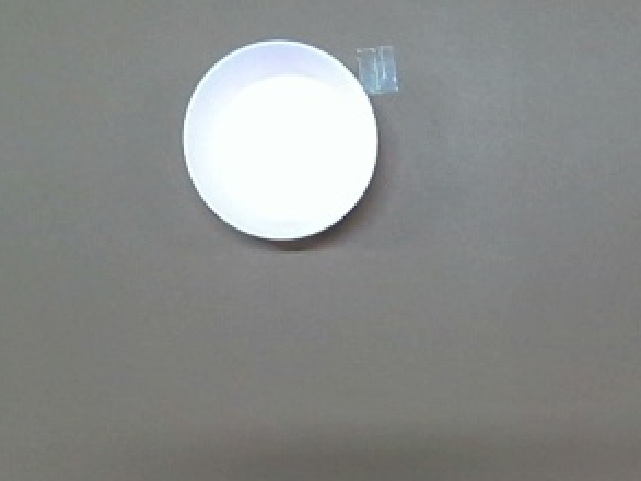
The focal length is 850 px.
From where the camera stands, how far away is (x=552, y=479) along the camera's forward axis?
22.02 inches

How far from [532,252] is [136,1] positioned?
1.011 feet

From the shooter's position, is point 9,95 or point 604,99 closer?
point 604,99

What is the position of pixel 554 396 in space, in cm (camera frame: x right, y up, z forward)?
(16.0, -10.6, 56.0)

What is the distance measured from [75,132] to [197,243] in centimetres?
10.9

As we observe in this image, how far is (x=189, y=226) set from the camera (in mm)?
590

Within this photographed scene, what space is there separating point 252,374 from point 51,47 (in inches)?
9.97

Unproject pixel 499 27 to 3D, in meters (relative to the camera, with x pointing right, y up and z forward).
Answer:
(0.118, 0.138, 0.566)

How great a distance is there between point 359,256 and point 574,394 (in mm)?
174

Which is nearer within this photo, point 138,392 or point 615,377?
point 615,377

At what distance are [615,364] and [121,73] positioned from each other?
1.258 feet

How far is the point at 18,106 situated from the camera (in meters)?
0.603

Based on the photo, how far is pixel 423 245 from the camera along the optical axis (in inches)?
22.51

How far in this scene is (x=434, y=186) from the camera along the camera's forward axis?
0.571m

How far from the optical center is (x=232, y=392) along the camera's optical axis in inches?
23.06

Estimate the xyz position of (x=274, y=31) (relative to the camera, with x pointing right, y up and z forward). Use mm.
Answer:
(-28, 134, 584)

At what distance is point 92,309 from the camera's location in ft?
1.959

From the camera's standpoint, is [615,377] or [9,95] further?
[9,95]

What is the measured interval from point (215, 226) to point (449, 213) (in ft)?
0.517

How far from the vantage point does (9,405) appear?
0.603 m

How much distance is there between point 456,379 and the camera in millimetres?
568
